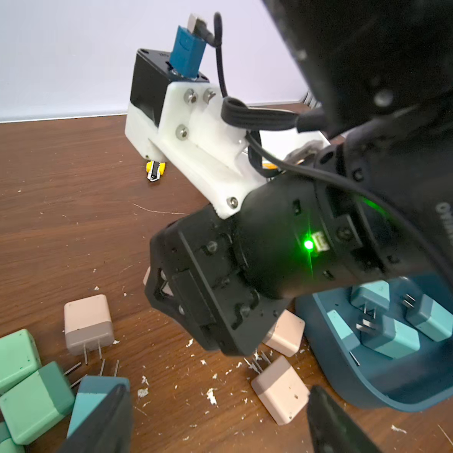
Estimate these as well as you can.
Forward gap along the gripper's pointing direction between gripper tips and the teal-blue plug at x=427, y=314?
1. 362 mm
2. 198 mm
2
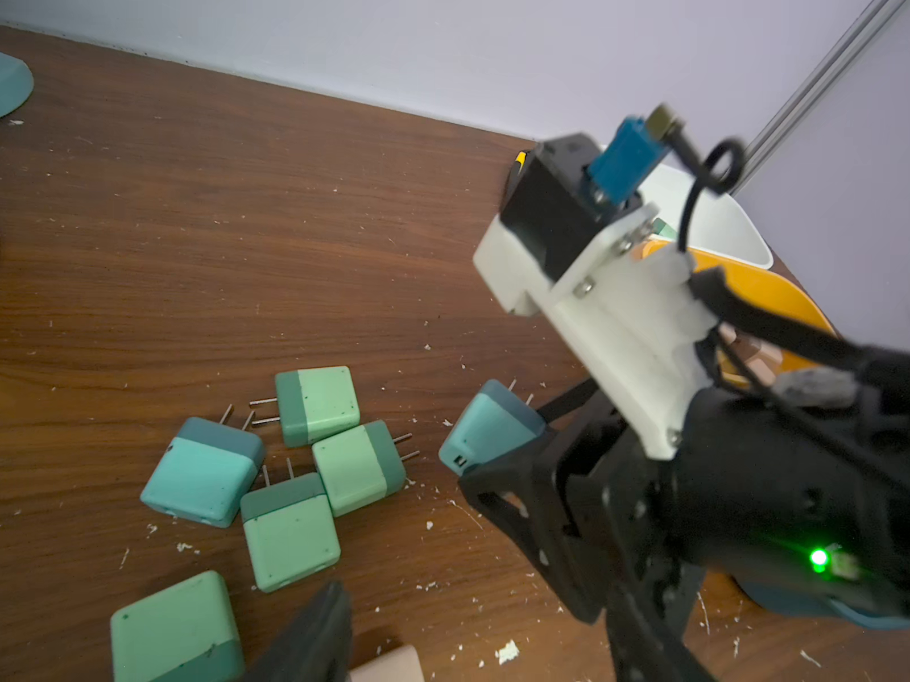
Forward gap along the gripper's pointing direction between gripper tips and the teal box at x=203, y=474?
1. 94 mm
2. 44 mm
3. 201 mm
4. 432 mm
1
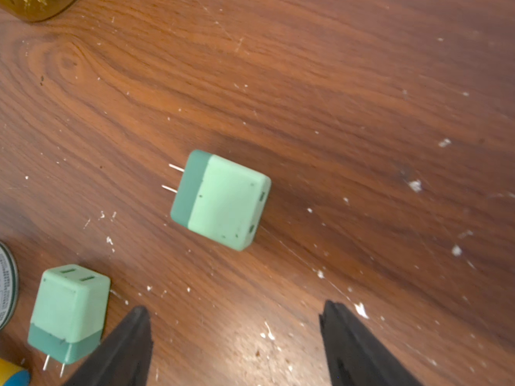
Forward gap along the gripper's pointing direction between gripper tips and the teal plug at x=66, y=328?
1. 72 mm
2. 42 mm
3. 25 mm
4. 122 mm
2
